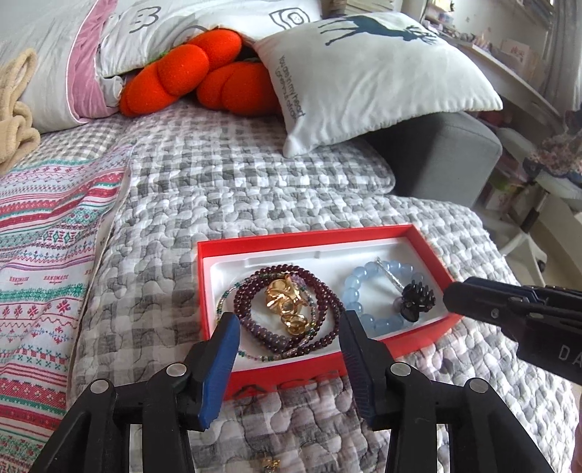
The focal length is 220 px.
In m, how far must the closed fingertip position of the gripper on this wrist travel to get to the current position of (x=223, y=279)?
0.067

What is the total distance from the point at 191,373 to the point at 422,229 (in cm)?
32.6

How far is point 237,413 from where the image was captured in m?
0.150

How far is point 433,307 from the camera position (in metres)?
0.180

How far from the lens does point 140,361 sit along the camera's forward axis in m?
0.161

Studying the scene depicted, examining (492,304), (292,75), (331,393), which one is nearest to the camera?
(492,304)

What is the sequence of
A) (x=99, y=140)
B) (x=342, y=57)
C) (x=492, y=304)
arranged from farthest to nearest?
(x=99, y=140)
(x=342, y=57)
(x=492, y=304)

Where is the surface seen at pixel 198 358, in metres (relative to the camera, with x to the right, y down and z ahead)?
(-0.032, 0.038, 0.082)

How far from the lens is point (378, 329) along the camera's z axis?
166mm

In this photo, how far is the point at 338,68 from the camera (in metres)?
0.357

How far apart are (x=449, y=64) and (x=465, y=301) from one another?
1.399 feet

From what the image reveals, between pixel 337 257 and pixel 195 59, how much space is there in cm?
56.3

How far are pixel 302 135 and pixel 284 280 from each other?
0.303m

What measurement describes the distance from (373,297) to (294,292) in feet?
0.200

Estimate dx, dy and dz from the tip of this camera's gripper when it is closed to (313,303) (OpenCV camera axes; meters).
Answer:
(0.015, 0.005, 0.045)

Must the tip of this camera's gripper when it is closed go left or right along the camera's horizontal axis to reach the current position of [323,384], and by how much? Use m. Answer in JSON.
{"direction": "right", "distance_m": 0.023}

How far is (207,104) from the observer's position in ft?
1.836

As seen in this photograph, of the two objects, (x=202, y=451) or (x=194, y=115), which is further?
(x=194, y=115)

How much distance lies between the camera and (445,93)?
12.97 inches

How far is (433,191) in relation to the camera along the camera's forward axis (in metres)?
0.418

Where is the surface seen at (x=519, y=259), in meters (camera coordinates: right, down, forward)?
(0.954, 0.063, 0.826)

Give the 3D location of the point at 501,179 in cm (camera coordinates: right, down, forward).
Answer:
(110.4, -34.6, 107.0)

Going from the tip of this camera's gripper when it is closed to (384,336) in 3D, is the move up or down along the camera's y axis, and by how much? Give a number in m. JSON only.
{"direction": "down", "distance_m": 0.019}

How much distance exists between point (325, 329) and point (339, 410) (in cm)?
6.3

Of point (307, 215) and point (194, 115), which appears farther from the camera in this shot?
point (194, 115)

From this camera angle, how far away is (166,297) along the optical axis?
0.203 m

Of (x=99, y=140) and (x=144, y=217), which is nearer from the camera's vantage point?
(x=144, y=217)
